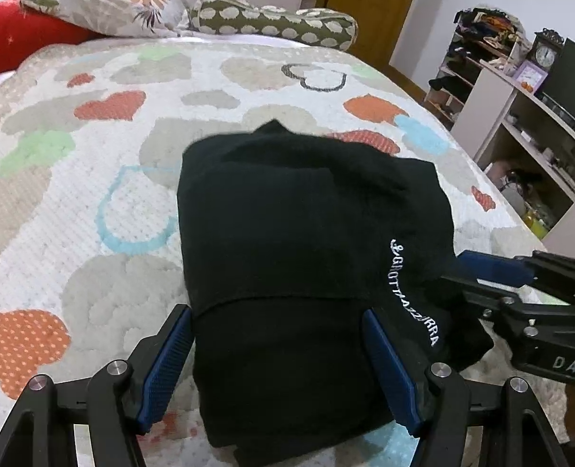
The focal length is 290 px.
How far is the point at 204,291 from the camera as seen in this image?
0.380 ft

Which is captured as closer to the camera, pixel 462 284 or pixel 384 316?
pixel 384 316

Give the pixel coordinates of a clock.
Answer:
(544, 55)

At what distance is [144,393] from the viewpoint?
0.209 feet

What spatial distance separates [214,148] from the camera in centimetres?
17.5

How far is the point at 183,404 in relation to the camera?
0.381ft

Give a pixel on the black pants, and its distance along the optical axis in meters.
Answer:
(300, 253), 0.128 meters

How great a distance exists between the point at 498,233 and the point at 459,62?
210.8 cm

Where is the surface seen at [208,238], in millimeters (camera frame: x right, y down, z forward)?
(-35, 2, 128)

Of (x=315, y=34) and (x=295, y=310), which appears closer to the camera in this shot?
(x=295, y=310)

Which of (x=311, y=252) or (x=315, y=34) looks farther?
(x=315, y=34)

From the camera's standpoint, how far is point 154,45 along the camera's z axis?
425mm

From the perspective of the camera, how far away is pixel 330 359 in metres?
0.108

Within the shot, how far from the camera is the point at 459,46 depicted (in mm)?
1562

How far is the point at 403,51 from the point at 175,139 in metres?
3.219

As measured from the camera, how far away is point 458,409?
0.056 metres

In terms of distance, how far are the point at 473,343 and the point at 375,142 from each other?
246mm

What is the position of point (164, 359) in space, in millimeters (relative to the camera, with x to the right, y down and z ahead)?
(-38, 39, 79)

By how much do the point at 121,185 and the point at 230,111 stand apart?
16.0cm
